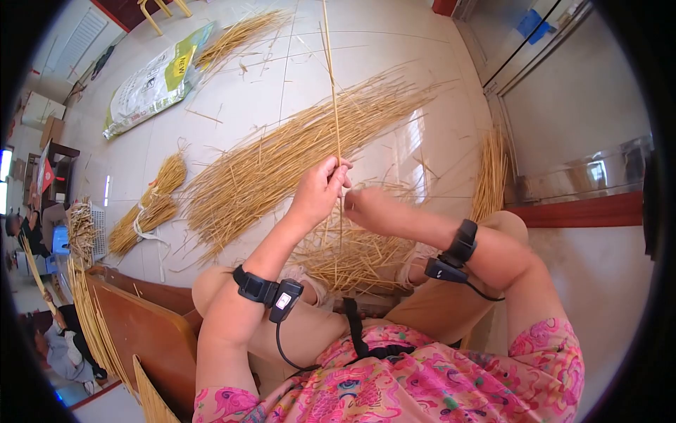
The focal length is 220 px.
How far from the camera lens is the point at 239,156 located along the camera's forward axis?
74.5cm

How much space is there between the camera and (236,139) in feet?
2.529

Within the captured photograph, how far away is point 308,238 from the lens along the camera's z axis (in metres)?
0.721

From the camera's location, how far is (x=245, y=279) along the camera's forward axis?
10.74 inches

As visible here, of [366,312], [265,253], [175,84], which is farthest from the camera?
[175,84]

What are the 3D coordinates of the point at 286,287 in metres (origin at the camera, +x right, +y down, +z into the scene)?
(-0.062, 0.116, 0.287)

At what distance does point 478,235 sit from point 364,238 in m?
0.443

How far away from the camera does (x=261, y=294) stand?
0.275 m

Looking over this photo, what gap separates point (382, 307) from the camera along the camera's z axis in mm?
518

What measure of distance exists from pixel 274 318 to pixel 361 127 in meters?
0.642

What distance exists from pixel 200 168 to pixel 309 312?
0.714 metres

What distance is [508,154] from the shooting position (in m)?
0.640

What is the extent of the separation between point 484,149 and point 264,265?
33.27 inches

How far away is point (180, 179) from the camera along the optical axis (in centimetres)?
73.4

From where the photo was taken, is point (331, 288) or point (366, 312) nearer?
point (366, 312)

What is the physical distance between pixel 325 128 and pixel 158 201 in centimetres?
73.7

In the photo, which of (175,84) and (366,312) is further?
(175,84)

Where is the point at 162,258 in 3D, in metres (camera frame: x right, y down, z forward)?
(-0.762, 0.241, 0.748)

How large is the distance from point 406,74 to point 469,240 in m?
0.761

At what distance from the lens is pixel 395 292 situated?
2.219 ft

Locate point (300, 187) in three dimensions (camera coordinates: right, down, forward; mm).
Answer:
(-42, -26, 312)

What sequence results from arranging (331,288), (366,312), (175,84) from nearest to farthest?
(366,312) → (331,288) → (175,84)

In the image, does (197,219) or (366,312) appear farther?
(197,219)
